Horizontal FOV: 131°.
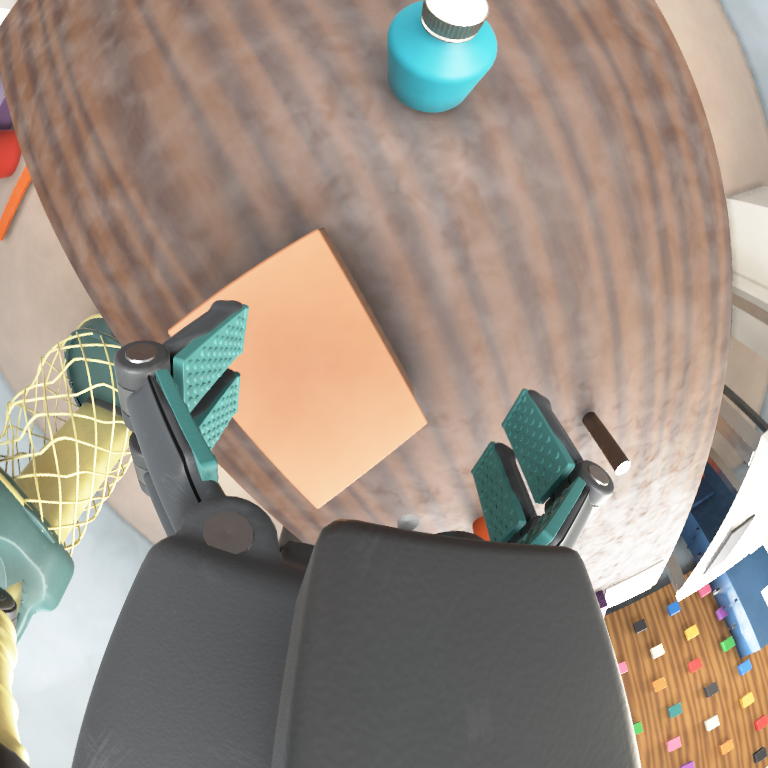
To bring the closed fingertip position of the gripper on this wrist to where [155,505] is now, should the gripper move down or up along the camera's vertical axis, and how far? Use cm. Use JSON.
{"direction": "down", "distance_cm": 2.8}

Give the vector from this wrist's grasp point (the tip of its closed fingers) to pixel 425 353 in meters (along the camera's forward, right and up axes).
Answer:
(0.192, 0.045, 0.036)

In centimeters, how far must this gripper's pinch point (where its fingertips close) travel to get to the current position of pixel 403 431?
14.6

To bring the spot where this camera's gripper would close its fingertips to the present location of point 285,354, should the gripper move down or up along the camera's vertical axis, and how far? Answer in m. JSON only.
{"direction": "up", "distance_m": 0.026}

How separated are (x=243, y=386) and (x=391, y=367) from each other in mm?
110

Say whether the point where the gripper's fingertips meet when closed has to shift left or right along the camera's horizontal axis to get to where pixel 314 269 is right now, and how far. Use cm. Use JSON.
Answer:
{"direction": "left", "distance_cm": 4.2}

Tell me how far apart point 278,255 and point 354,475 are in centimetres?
17.7

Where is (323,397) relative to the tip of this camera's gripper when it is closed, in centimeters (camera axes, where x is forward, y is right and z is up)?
(10.3, -4.0, -0.3)

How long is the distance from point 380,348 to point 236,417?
115mm

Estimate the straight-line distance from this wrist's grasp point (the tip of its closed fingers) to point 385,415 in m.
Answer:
0.131

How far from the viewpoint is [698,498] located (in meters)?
1.340

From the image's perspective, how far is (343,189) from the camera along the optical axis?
9.78 inches

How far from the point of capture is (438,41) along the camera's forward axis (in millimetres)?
112

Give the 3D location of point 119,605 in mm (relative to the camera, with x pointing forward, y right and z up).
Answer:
(1451, -1835, -1536)

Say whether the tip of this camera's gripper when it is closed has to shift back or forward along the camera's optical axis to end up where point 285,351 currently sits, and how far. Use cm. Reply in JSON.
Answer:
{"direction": "forward", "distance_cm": 8.2}

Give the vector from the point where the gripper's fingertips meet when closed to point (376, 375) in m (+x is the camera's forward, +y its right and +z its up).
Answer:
(0.117, -0.002, 0.013)

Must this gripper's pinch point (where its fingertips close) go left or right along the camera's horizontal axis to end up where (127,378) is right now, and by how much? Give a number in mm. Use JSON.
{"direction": "left", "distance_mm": 59}

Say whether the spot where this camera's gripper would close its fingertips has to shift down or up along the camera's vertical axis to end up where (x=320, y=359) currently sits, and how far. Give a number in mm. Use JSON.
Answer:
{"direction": "up", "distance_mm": 23}

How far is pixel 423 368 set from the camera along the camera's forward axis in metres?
0.337

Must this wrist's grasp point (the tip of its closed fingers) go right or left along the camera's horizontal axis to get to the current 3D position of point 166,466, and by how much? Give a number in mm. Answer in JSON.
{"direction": "left", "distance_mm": 38}
